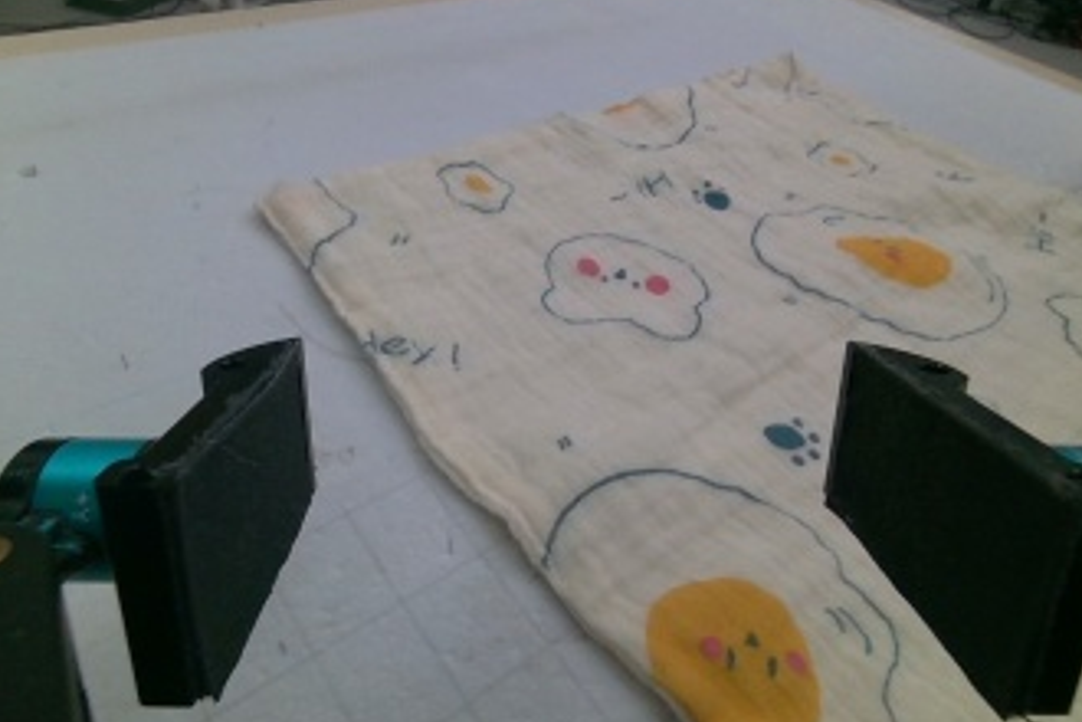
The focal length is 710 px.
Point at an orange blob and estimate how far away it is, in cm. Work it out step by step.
Position in the image: (726, 641)
Edge pixels: (650, 659), (808, 659)
Apparent size = 808 − 650 = 158 px
Real size ≈ 3.3 cm
Depth = focal length × real size / apparent size = 710 × 3.3 / 158 = 14.8 cm
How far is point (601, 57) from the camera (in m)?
0.364
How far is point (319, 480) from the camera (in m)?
0.161
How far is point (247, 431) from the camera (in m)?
0.077
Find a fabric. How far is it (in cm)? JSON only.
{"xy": [604, 277], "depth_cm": 22.9}
